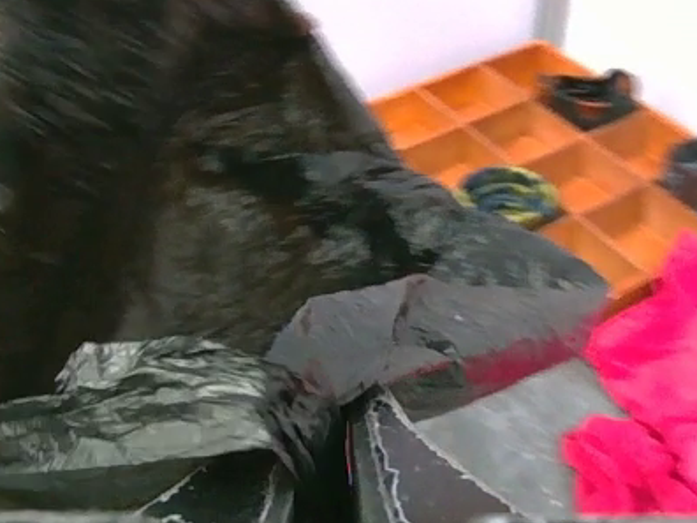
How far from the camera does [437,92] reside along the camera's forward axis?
82.8 cm

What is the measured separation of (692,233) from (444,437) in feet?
0.874

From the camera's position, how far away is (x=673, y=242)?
0.681 m

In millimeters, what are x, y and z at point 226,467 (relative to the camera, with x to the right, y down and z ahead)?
(-15, 25, 92)

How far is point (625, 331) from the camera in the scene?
58.3cm

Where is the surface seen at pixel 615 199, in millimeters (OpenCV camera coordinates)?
(235, -54, 677)

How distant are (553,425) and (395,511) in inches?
20.47

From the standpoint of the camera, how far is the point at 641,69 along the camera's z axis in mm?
830

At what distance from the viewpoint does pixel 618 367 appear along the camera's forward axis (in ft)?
1.930

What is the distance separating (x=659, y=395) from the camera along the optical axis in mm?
569

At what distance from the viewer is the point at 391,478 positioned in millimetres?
89

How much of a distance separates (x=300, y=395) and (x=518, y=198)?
584 mm

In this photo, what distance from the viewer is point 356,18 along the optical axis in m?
0.816

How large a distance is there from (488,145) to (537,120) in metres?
0.074

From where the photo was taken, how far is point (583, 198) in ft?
2.434

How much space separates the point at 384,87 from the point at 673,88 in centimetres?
30.9

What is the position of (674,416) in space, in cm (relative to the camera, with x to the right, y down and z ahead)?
(23.5, 11.2, 54.5)
